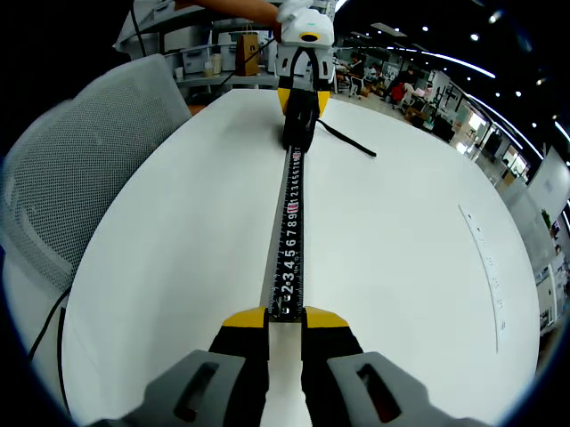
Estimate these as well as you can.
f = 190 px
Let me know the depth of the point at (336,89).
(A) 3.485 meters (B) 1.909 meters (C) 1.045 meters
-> (A)
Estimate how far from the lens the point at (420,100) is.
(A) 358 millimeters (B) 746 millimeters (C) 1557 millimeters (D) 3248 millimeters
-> (D)
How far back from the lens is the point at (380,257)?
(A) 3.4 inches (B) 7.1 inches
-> (B)
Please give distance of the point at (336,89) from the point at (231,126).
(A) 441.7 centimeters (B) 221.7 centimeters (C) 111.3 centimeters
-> (A)
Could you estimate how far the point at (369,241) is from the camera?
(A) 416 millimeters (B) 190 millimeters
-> (B)
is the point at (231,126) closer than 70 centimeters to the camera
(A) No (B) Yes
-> (B)
